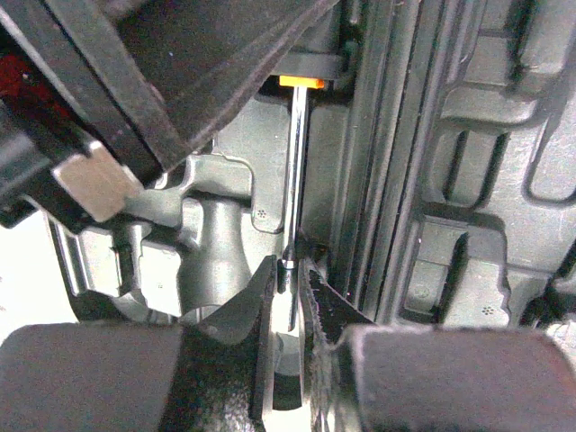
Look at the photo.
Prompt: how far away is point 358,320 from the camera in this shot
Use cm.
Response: 8.2 centimetres

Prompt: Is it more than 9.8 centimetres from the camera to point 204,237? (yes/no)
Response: yes

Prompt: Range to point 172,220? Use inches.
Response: 6.1 inches

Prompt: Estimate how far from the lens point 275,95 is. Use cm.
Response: 11.4 centimetres

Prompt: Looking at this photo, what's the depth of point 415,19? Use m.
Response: 0.090 metres

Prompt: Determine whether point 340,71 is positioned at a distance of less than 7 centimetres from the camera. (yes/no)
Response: no

